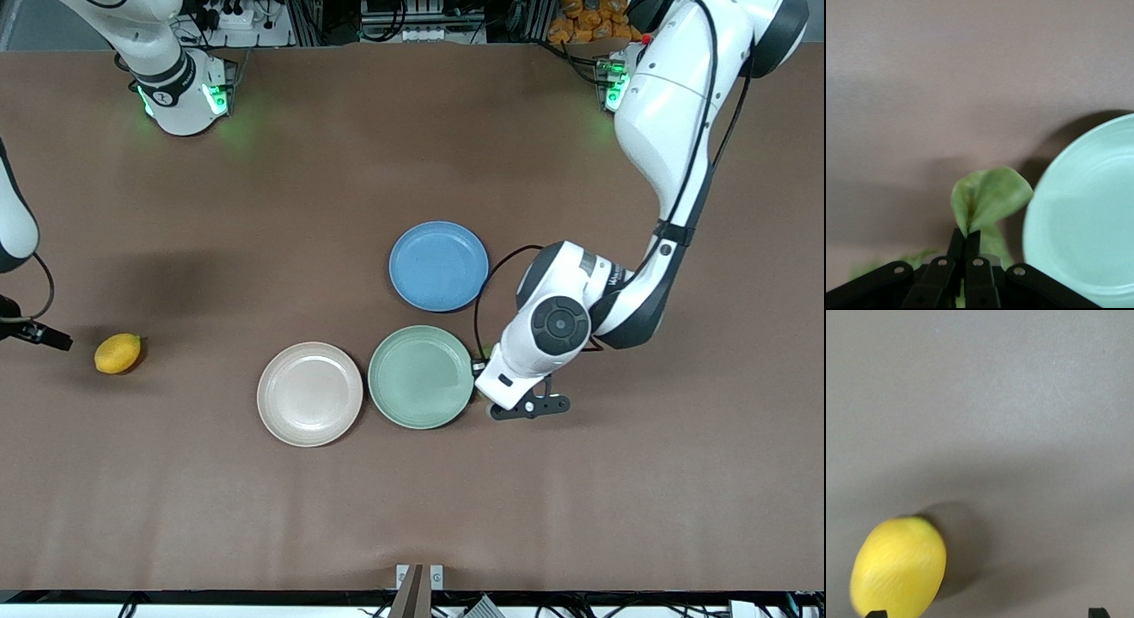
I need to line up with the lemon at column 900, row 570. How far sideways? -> Left: 6.2 centimeters.
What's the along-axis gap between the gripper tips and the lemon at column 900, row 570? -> 6.1 centimeters.
